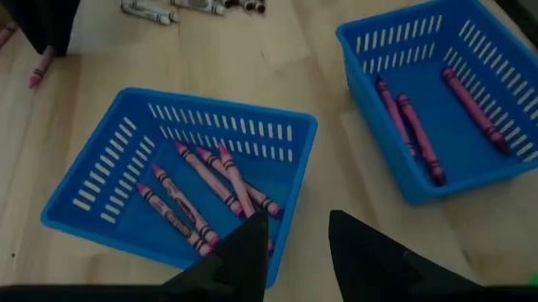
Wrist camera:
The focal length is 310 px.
Prompt: Which half, bottom or top, does the red crayon seen at 437,173 occupy after the frame is given a three-quarter turn clockwise?
Response: Top.

Prompt: Turning the photo upside down by flipping it top to bottom, on which side would the blue tray seen at 96,209 appear, right or left?
Response: Left.

